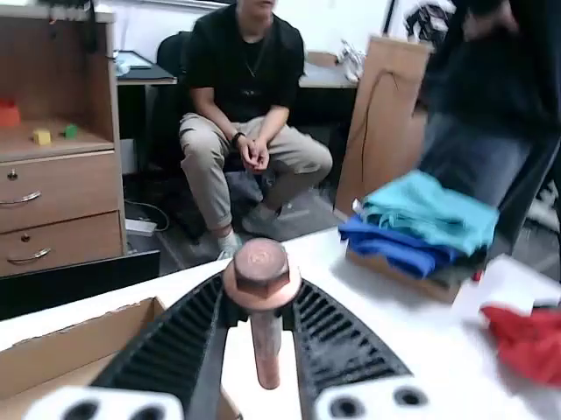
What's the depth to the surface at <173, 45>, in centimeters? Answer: 154.5 cm
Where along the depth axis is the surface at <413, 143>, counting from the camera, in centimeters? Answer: 156.3 cm
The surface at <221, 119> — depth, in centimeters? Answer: 140.9 cm
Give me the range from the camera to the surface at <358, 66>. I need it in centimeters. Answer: 179.4 cm
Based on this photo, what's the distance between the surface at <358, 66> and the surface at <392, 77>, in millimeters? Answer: 285 mm
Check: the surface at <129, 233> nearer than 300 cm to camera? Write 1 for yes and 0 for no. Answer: 1
